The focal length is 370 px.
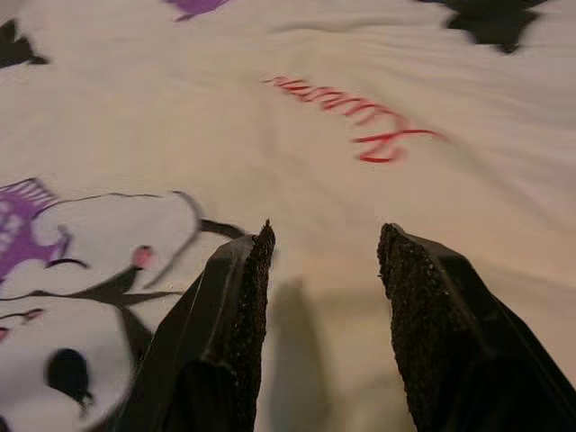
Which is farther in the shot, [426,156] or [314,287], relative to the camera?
[426,156]

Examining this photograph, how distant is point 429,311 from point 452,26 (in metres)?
0.270

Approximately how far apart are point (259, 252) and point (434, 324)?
4.2 cm

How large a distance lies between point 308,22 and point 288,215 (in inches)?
9.23

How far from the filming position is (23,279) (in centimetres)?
15.9

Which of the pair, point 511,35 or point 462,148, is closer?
point 462,148

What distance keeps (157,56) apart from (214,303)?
31.8 cm

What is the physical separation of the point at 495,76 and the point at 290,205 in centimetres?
15.4

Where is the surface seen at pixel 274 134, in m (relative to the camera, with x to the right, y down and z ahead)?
(-0.008, -0.046, 0.211)

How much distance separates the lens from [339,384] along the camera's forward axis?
107 millimetres

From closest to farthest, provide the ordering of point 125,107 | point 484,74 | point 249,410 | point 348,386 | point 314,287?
point 249,410 → point 348,386 → point 314,287 → point 484,74 → point 125,107

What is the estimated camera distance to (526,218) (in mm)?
147

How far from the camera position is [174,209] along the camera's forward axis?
6.87 inches

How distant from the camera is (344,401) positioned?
104 millimetres

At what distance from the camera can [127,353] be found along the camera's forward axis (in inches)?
4.75

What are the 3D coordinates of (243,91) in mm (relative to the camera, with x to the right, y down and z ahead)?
(-31, -85, 255)

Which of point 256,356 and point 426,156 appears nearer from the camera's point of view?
point 256,356

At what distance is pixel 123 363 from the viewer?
11.9 cm

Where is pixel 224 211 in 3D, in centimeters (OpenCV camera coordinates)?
(-2.9, -0.1, 17.0)

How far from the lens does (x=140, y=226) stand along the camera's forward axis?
169mm

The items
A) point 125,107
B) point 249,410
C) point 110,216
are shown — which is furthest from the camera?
point 125,107

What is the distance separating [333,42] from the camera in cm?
28.8

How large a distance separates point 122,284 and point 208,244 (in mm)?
38
